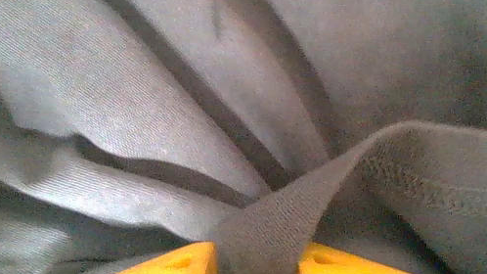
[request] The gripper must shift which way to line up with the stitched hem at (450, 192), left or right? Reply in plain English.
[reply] Compared with the jaws, the stitched hem at (450, 192) is off to the right.
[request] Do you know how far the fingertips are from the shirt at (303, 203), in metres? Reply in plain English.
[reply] The distance separating the shirt at (303, 203) from the fingertips is 0.022 metres.
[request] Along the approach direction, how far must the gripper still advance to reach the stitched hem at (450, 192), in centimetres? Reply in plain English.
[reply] In the gripper's forward direction, the gap from the tips to the stitched hem at (450, 192) measures 0.9 centimetres.
